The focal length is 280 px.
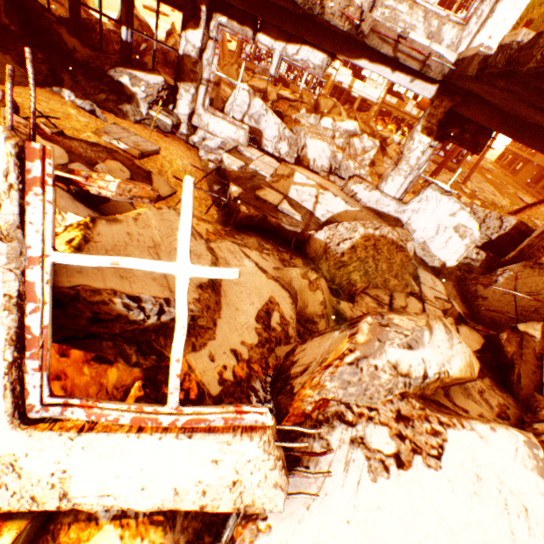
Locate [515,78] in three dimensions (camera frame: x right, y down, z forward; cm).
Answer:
(203, -162, 233)

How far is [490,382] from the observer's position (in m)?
4.04

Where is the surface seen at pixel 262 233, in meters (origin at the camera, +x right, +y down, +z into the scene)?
(-0.18, -0.74, 5.39)

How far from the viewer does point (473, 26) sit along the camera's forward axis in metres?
4.51

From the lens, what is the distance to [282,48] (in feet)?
18.0

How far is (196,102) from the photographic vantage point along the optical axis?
651 cm

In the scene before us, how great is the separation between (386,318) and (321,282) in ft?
5.47

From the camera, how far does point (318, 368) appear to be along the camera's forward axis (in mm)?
1994

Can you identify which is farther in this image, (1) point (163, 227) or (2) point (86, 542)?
(1) point (163, 227)

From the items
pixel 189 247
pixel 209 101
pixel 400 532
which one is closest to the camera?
pixel 189 247

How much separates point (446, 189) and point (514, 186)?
1670 inches

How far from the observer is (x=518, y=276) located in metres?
5.57

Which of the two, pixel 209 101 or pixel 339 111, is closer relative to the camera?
pixel 209 101

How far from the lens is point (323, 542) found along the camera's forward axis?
154cm

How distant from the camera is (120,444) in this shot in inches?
53.1

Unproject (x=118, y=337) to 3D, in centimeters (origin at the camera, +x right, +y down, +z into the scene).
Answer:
(-108, 46, 198)

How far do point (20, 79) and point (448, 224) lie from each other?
8.37 meters

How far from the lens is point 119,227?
6.89 feet

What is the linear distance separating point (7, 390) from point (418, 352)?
2.33 metres

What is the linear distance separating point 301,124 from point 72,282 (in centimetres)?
1281

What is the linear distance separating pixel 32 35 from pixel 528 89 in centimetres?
816

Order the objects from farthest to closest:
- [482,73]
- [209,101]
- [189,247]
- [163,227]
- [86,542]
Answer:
[209,101], [482,73], [163,227], [86,542], [189,247]

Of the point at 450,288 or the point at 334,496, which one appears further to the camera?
the point at 450,288
